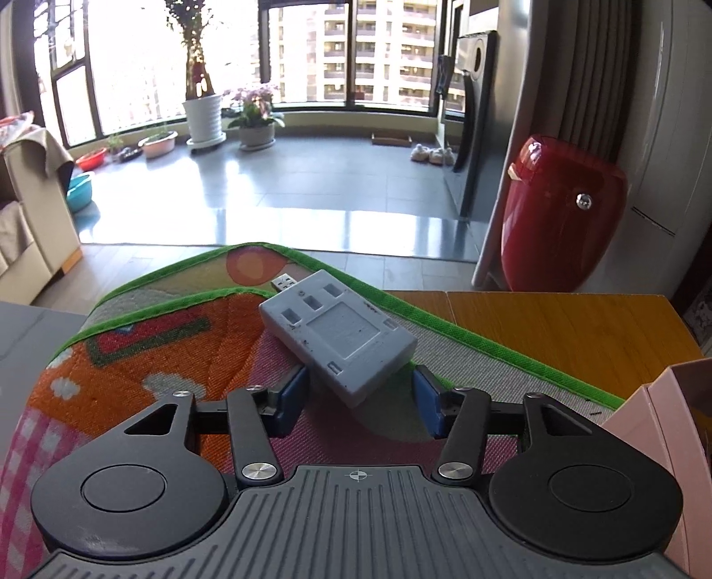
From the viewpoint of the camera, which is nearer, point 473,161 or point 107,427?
point 107,427

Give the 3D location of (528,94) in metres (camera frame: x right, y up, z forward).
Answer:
(0.428, 0.499, 0.647)

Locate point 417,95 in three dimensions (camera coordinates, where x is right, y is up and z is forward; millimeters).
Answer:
(474, 1560, 2286)

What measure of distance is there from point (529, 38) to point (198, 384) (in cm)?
92.1

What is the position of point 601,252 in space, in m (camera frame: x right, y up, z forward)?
(0.528, 0.089, 0.578)

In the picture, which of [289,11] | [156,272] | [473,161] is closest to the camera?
[156,272]

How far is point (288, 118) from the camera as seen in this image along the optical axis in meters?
2.338

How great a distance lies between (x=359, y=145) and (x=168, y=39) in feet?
6.485

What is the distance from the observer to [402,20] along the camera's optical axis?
73.56 inches

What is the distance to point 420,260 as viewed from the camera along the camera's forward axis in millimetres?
1162

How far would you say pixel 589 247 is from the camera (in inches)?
22.07

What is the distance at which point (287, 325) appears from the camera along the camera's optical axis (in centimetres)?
17.1

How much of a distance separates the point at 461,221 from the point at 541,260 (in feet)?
2.804

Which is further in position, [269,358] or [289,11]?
[289,11]

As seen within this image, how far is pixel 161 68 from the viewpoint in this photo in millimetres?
2043

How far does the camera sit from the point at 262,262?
0.791 ft

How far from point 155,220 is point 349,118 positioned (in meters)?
1.630

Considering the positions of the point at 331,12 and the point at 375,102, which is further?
the point at 375,102

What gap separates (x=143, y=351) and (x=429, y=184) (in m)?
1.777

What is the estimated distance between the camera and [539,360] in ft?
0.630

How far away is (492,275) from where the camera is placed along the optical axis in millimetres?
983

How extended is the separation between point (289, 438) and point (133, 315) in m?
0.145

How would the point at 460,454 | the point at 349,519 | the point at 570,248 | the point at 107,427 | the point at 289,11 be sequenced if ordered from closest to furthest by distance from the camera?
1. the point at 349,519
2. the point at 460,454
3. the point at 107,427
4. the point at 570,248
5. the point at 289,11
